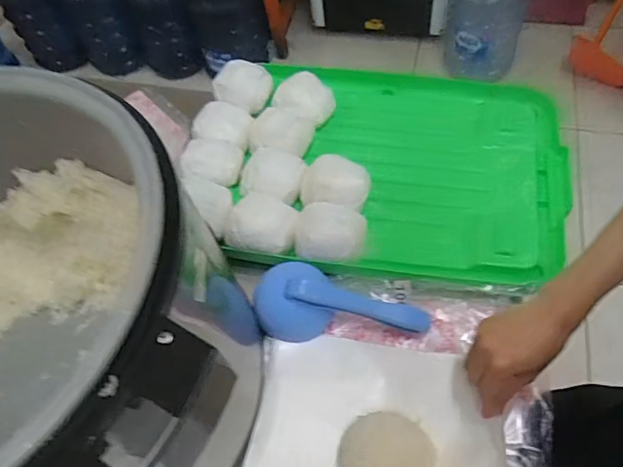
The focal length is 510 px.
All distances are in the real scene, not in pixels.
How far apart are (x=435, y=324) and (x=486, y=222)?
0.531ft

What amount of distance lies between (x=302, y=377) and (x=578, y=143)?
1.50 m

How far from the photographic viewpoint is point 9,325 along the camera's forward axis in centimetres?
54.3

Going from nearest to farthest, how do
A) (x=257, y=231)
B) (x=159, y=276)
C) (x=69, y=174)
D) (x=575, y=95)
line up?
(x=159, y=276)
(x=69, y=174)
(x=257, y=231)
(x=575, y=95)

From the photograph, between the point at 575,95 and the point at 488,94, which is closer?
the point at 488,94

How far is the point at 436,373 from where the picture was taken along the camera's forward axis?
0.56 meters

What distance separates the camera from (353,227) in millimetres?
634

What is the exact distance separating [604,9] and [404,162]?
1845mm

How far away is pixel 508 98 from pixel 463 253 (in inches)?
11.85

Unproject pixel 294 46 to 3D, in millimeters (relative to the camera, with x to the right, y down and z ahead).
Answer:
(-74, -811, 2199)

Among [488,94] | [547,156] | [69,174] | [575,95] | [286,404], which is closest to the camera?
[69,174]

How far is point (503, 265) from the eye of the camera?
60.7cm

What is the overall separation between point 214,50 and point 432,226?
61.98 inches

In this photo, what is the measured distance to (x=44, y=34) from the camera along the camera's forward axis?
7.043 feet

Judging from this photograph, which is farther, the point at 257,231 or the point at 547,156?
the point at 547,156

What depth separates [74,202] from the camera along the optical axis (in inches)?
19.56

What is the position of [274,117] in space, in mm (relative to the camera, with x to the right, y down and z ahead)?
(-53, -170, 744)

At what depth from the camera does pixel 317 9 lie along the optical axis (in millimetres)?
2123

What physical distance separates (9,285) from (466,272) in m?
0.51

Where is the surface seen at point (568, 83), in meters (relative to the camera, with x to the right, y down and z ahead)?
(0.920, -0.536, 1.781)

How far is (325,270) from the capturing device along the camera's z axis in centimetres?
63.4

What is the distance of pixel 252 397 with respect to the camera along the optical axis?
0.57 meters
